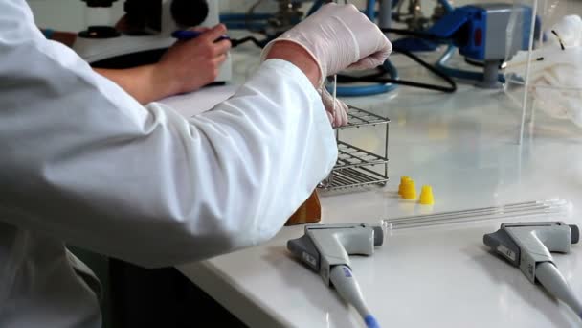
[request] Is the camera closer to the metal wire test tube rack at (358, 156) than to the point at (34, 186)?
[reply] no
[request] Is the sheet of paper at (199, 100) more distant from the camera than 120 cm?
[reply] yes
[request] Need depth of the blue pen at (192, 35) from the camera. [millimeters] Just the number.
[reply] 2209
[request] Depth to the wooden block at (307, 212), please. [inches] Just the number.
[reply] 62.3
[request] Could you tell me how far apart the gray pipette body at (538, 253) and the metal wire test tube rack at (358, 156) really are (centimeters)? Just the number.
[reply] 41.0
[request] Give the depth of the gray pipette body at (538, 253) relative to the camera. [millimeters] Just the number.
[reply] 1435
